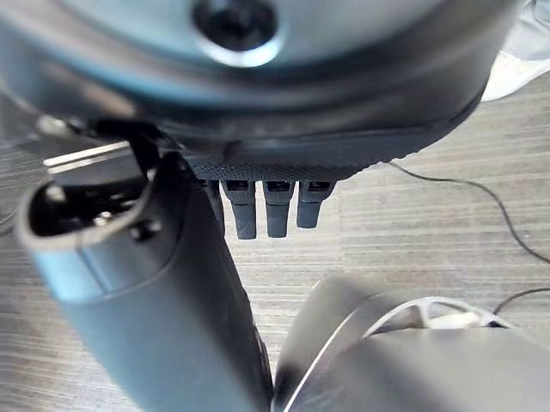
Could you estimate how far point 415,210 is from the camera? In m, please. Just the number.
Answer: 0.620
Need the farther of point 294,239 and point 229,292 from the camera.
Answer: point 294,239
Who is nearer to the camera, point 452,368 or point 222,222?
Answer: point 452,368
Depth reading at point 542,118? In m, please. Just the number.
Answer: 0.600
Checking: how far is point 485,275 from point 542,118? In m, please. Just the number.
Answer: 0.408
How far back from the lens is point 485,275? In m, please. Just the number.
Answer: 0.549
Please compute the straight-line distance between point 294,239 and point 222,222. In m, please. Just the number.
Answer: 0.544
